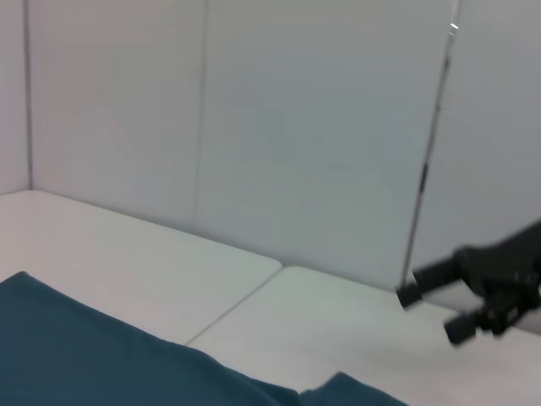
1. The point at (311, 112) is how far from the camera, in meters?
0.809
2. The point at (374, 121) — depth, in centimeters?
77.1
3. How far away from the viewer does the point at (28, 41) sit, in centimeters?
99.3
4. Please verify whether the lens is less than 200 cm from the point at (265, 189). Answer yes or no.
Yes.
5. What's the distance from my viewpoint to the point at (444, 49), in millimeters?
710
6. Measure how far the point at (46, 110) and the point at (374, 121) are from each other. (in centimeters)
64.2
